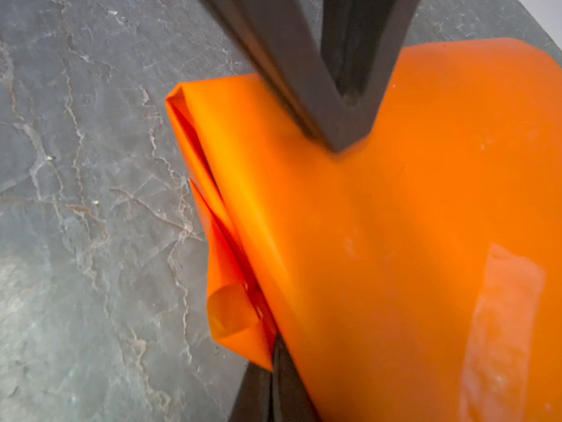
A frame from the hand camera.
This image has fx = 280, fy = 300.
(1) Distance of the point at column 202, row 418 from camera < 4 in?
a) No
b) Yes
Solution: a
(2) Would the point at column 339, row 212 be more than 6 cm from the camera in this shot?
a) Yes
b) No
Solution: a
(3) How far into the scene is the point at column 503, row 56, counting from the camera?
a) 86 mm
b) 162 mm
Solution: b
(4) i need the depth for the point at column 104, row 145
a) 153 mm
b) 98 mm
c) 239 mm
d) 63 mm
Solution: a
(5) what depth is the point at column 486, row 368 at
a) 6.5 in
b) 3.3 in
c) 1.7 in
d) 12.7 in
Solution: b
